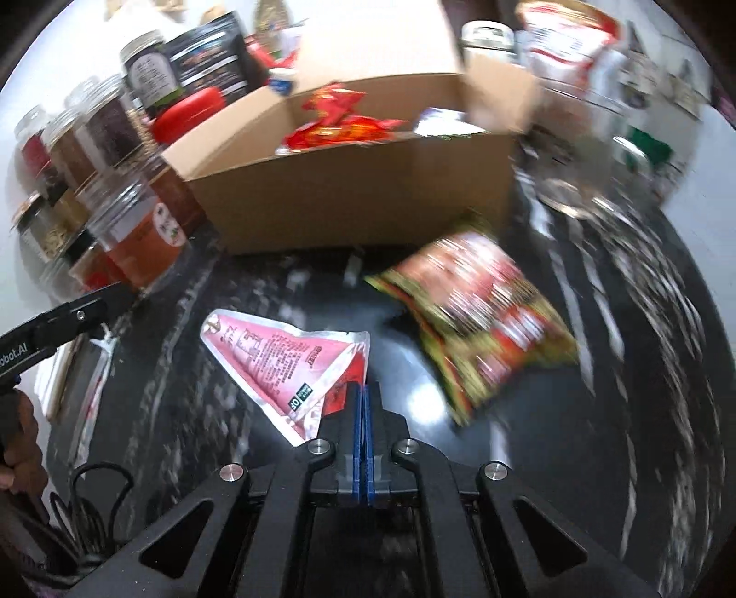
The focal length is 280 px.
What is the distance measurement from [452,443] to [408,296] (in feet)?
0.250

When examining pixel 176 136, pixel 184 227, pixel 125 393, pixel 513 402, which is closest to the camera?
pixel 513 402

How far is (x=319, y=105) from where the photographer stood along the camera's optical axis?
0.224 metres

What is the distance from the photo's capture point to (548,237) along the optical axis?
0.589ft

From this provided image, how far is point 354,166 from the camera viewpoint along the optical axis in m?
0.145

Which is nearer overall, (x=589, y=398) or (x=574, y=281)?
(x=589, y=398)

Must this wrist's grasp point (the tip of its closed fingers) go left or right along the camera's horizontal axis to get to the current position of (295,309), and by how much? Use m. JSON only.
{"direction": "left", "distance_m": 0.047}

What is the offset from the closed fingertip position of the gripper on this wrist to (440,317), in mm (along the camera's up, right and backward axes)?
(35, 36, -1)

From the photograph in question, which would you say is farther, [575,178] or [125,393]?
[125,393]

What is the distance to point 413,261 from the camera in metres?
0.144

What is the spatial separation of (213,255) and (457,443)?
0.265 m

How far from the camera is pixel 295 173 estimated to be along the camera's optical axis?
0.506 feet

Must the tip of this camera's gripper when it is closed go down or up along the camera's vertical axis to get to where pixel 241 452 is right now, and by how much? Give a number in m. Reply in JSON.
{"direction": "down", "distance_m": 0.042}

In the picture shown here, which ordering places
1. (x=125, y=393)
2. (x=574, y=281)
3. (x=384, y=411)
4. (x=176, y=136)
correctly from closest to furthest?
(x=384, y=411) < (x=574, y=281) < (x=125, y=393) < (x=176, y=136)

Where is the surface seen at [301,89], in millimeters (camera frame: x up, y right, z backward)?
(304, -82, -287)

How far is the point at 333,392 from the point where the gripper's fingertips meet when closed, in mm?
18

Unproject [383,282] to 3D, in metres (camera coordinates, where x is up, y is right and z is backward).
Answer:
(0.017, 0.011, -0.148)

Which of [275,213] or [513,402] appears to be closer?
[513,402]

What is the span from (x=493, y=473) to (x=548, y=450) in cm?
7.4

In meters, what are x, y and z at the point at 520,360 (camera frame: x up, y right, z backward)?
(-0.021, 0.071, -0.111)

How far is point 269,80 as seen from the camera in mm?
272

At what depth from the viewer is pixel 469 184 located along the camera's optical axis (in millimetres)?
145

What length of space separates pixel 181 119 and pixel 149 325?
0.749 feet

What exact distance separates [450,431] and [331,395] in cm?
6.2

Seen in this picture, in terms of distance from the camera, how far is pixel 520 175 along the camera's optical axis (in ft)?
0.757

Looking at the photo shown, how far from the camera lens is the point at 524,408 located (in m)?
0.121
